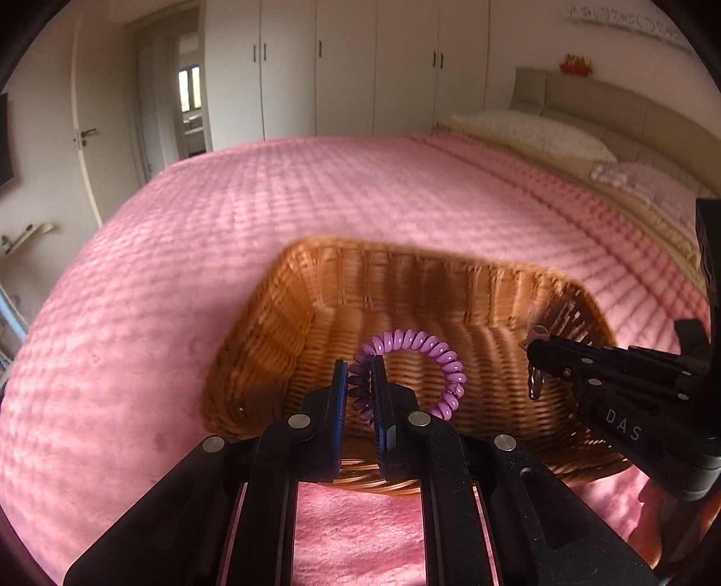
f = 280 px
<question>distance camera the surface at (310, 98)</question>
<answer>144 cm</answer>
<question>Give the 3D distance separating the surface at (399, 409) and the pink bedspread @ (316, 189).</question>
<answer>49 cm</answer>
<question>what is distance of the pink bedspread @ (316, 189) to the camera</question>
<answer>50 cm</answer>
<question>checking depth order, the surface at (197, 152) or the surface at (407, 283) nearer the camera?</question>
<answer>the surface at (407, 283)</answer>
